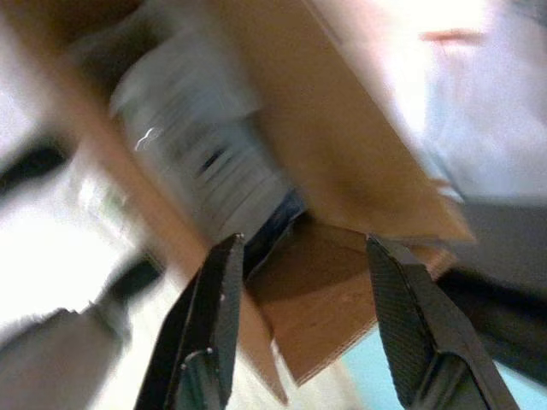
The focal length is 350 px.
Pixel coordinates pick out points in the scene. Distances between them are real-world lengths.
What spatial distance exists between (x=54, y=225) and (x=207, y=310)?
69.2 cm

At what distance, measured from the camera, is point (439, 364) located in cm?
6.8

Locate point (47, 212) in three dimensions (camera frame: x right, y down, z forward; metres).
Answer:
(-0.422, 0.020, 0.636)

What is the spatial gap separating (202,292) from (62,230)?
0.681 meters

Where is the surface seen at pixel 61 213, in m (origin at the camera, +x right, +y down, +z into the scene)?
(-0.396, 0.021, 0.638)

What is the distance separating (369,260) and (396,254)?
2.0cm

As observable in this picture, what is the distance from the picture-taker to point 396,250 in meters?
0.094

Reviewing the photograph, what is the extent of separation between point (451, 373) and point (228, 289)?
50 mm

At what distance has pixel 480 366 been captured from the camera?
65 millimetres

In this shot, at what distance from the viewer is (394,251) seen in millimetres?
93

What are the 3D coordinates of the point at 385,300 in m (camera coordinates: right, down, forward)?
(0.030, 0.027, 0.095)

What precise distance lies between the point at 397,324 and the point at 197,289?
4.9cm

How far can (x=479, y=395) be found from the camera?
0.063 meters

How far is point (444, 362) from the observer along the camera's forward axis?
6.7 centimetres

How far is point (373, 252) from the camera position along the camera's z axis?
10.6 centimetres

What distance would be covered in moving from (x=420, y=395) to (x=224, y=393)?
0.141 feet

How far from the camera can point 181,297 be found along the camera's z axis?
0.261ft

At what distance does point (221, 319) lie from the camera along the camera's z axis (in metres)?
0.076
